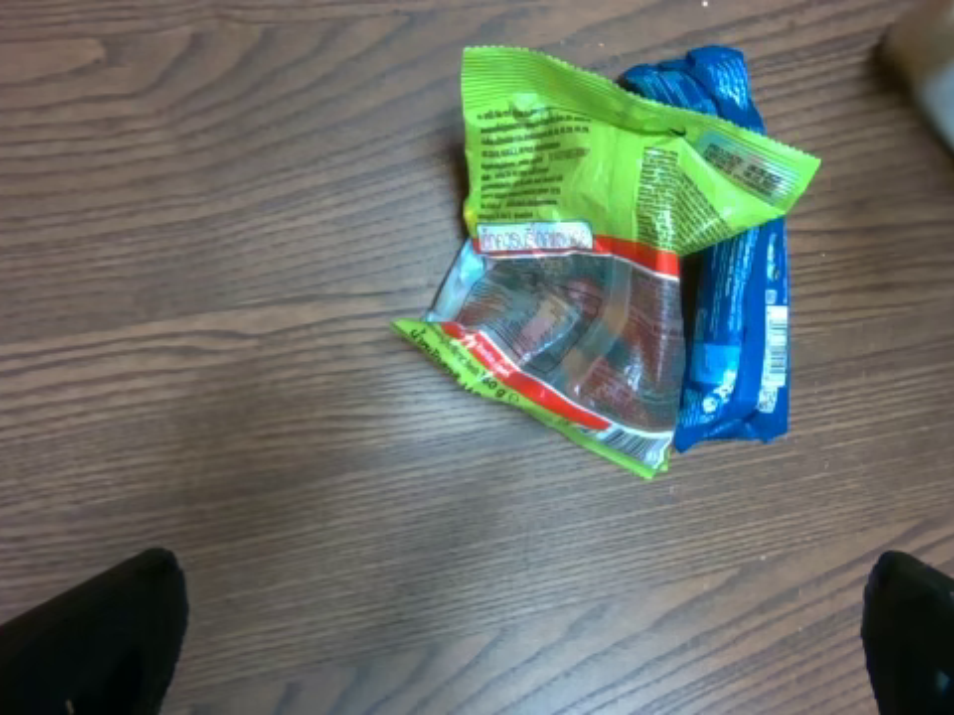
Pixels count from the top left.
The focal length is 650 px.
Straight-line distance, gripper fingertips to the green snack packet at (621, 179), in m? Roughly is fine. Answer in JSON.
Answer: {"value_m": 0.19}
